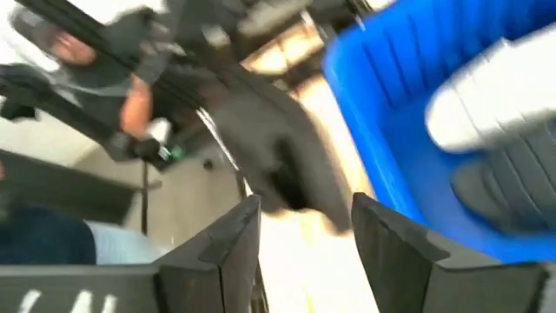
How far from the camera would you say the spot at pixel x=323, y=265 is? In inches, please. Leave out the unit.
19.7
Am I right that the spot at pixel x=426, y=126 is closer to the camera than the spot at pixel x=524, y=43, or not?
No.
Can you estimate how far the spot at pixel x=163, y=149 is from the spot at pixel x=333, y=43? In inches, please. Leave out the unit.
21.0
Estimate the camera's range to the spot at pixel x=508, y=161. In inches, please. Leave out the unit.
13.0
